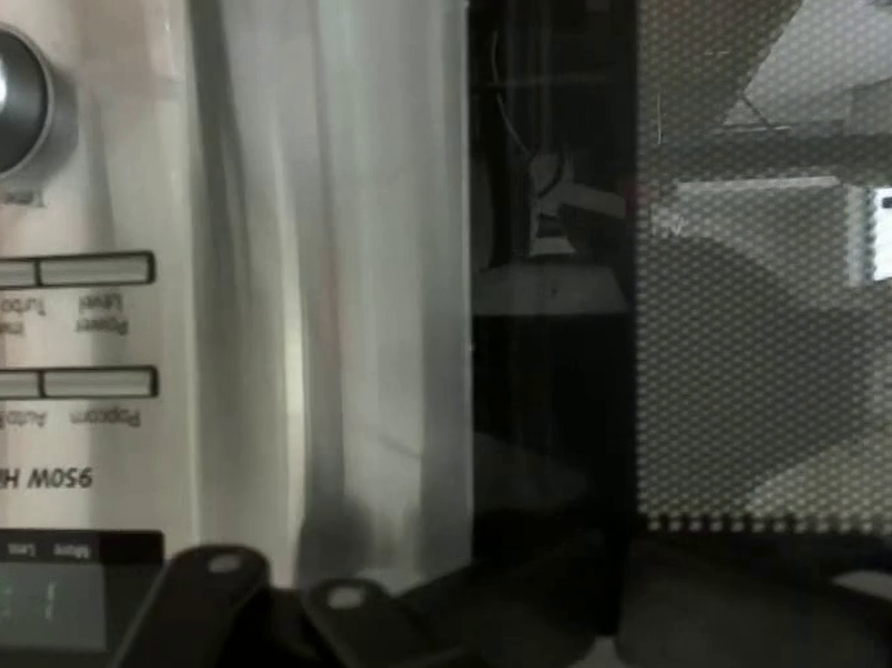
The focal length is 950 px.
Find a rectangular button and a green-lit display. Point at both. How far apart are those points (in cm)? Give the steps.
Rectangular button: at (92, 382), depth ≈ 17.3 cm
Green-lit display: at (0, 605), depth ≈ 18.1 cm
Offset in the image plane ≈ 4.7 cm
Depth offset = 18.1 - 17.3 = 0.8 cm
Straight-line distance = √(offset in the image plane² + depth offset²) = √(4.7² + 0.8²) = 4.8 cm
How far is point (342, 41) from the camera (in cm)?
16.0
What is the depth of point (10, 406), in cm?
17.8
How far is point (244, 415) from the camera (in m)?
0.168
